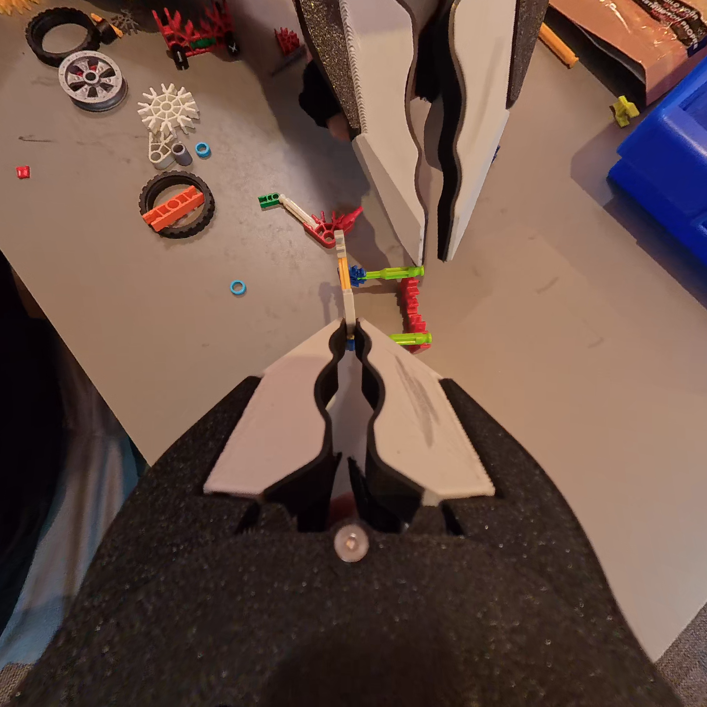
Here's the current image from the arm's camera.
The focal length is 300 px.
Quick sanity check: the surface at (x=11, y=573) more than 6 inches out from the camera? yep
Which is closer: the surface at (x=35, y=176), the surface at (x=91, y=523)? the surface at (x=35, y=176)
Depth check: is the surface at (x=545, y=162) in front of the surface at (x=615, y=473) from the camera's point of view? nope
how far the surface at (x=615, y=473) from the surface at (x=395, y=41)
[inches] A rough figure will do. 10 inches
Depth check: is the surface at (x=395, y=41) in front of the surface at (x=126, y=389) from the camera's point of view? yep
distance from the surface at (x=545, y=162) to the surface at (x=11, y=573)? [inches] A rough figure will do. 22 inches
